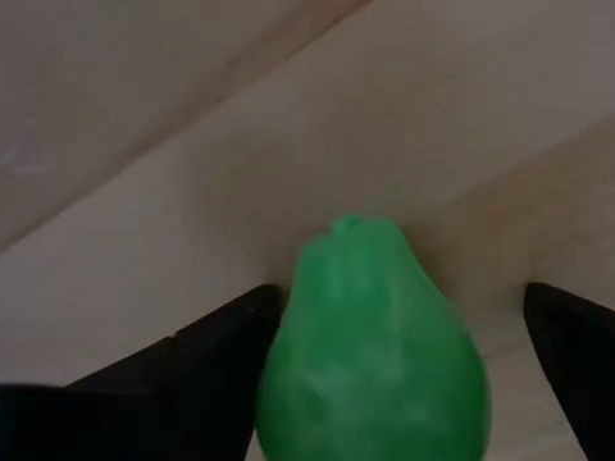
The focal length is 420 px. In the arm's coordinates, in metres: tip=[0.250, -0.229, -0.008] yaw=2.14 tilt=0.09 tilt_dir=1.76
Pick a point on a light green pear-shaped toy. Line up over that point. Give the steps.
Light green pear-shaped toy: at (370, 352)
Going straight down, the gripper lands at: (405, 306)
Error right in the picture ≈ -0.012 m
Error up in the picture ≈ 0.011 m (measured parallel to the ground, though from here the point appears below the landing spot)
Picture right, in the arm's axes = (cos(yaw), sin(yaw)) = (cos(2.14), sin(2.14)) = (-0.539, 0.842)
Picture up, in the arm's axes = (-sin(yaw), cos(yaw)) = (-0.842, -0.539)
Move = error right × picture right + error up × picture up = -0.012 × (-0.539, 0.842) + 0.011 × (-0.842, -0.539) = (-0.003, -0.016) m
Goal = tip + move = (0.250, -0.229) + (-0.003, -0.016) = (0.247, -0.245) m
Distance to move = √((-0.003)² + (-0.016)²) = 0.016 m
Already lined up (within 0.02 m)? 0.016 < 0.02, so yes
